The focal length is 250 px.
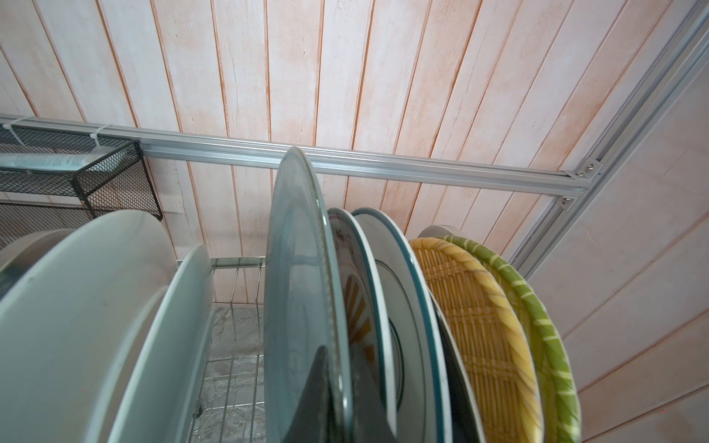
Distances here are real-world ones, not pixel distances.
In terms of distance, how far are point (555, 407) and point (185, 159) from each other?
0.50 m

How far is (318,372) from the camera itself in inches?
2.89

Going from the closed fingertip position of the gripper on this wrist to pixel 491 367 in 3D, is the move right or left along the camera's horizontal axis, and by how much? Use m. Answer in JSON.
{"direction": "right", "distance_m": 0.083}

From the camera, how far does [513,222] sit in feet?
1.69

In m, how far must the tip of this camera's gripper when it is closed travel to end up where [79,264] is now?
0.11

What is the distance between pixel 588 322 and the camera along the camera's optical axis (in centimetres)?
46.8

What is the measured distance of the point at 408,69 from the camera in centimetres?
37.4

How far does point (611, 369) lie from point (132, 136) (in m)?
0.87

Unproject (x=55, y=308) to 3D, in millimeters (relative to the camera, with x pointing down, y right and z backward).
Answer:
(30, -103, -89)

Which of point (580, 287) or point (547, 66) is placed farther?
point (580, 287)

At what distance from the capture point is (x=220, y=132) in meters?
0.43

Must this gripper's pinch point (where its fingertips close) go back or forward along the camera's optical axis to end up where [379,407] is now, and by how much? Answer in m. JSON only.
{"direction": "back", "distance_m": 0.029}

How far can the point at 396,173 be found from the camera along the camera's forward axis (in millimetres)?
438

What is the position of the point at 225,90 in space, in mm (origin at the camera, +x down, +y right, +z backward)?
(-189, -182, -393)

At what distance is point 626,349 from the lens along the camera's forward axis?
0.41 m

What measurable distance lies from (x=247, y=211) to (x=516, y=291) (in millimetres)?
464

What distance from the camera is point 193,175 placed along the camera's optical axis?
18.22 inches

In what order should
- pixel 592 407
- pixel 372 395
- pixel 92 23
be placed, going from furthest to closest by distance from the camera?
pixel 592 407 > pixel 92 23 > pixel 372 395

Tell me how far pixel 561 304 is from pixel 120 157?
32.92 inches

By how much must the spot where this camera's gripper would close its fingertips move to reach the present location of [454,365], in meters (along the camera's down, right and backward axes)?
(0.011, 0.051, -0.016)

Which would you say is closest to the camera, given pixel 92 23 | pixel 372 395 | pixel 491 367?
pixel 372 395

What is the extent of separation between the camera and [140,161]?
401 millimetres

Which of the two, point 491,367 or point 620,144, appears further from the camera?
point 620,144

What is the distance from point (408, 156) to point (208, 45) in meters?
0.35

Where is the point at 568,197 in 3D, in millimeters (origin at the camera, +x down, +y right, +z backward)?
(-37, 428, -463)

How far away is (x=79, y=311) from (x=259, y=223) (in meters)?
0.42

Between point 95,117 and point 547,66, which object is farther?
point 95,117
